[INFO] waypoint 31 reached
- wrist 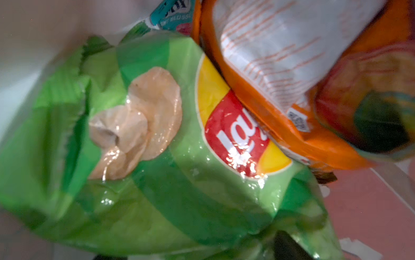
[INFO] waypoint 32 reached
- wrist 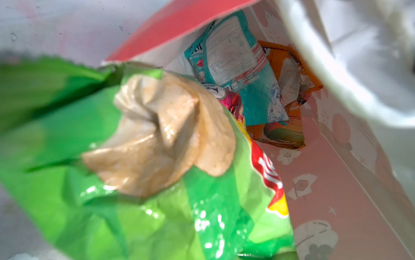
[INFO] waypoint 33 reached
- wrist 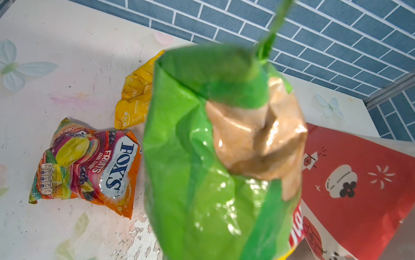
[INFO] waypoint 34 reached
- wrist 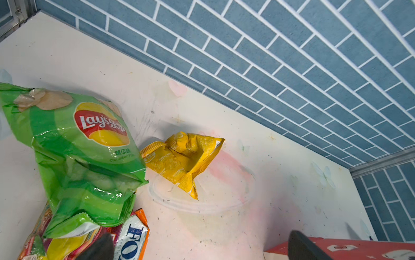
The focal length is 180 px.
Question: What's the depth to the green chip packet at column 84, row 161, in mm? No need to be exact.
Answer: Roughly 202 millimeters.

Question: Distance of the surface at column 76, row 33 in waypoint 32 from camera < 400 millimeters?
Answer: Yes.

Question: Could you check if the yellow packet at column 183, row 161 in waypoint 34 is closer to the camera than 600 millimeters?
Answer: Yes.

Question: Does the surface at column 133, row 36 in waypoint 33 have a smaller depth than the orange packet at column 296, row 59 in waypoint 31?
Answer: No.

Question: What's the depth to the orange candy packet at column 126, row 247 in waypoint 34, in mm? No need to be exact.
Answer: Roughly 216 millimeters.

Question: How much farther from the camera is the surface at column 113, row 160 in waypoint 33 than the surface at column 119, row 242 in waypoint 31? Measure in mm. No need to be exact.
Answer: 186 millimeters.

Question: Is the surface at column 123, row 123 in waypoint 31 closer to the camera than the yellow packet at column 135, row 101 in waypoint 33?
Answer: Yes.

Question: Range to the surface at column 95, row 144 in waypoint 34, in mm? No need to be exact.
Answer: Roughly 214 millimeters.

